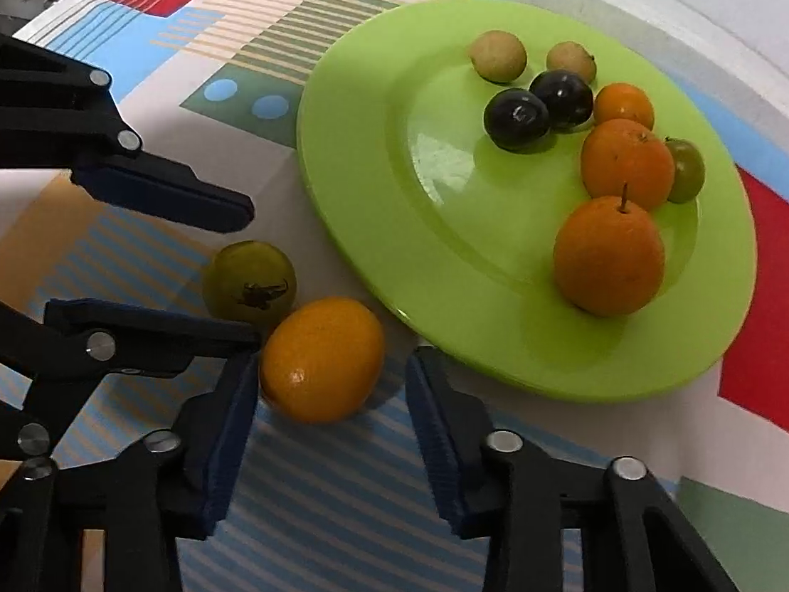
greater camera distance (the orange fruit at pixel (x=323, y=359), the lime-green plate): the lime-green plate
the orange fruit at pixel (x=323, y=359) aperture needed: 3.0 centimeters
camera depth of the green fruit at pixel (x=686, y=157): 14.3 centimeters
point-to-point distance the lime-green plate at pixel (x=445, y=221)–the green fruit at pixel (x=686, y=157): 11.9 centimeters
